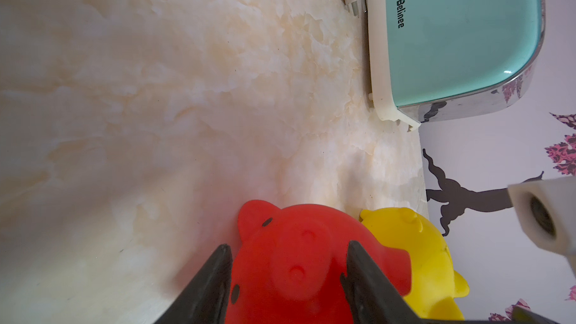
The mint-green toaster @ column 456, row 8: lateral and vertical shift needed to align the TCP in mm?
Answer: Move the gripper 225 millimetres right and 102 millimetres up.
The yellow piggy bank @ column 400, row 228 is to the right of the end effector, true?
Answer: yep
Along the line the hand is pointing, how far ahead of the fingertips does the mint-green toaster @ column 456, row 8 lie in mm?
Answer: 258 millimetres more.
How far does the hand need to go straight ahead to be even with the yellow piggy bank @ column 400, row 228 in mm?
Answer: The yellow piggy bank @ column 400, row 228 is 103 millimetres ahead.
